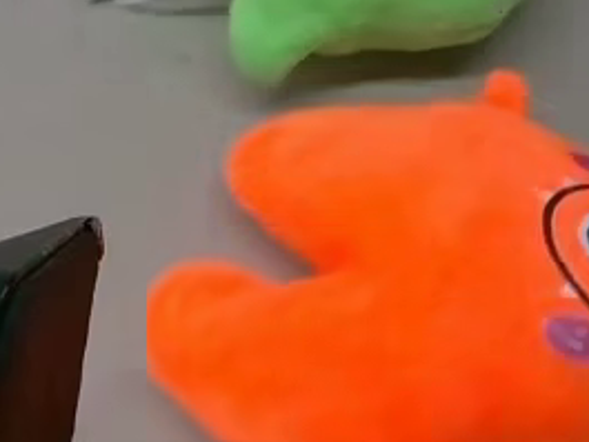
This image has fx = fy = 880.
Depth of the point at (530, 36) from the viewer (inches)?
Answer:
Roughly 9.3 in from the viewpoint.
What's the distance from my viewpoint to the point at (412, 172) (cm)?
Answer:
Estimated at 17.3 cm.
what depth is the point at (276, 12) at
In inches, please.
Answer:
Somewhere near 7.9 in.
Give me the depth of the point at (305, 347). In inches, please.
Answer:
6.2 in from the camera.
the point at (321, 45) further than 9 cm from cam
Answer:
yes
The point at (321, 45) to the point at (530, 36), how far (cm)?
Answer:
Roughly 6.4 cm in a straight line.
